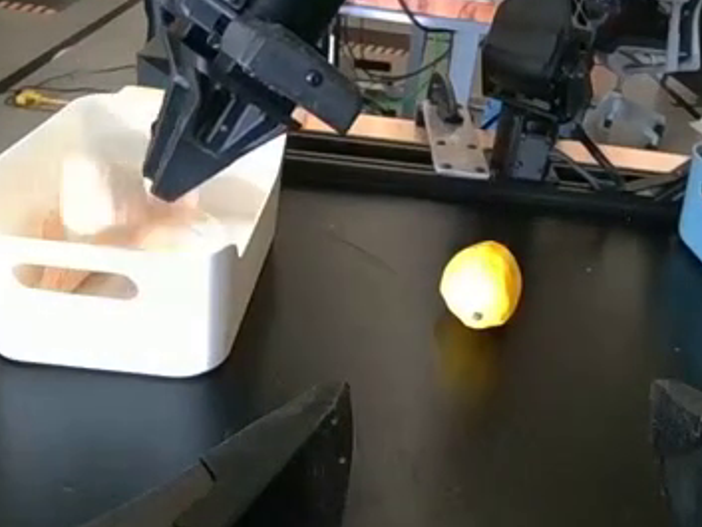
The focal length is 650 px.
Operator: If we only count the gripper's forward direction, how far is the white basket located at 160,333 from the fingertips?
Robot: 8.1 inches
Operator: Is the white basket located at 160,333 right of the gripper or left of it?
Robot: left
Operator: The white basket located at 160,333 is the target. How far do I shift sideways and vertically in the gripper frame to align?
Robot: left: 6.2 inches, down: 2.8 inches
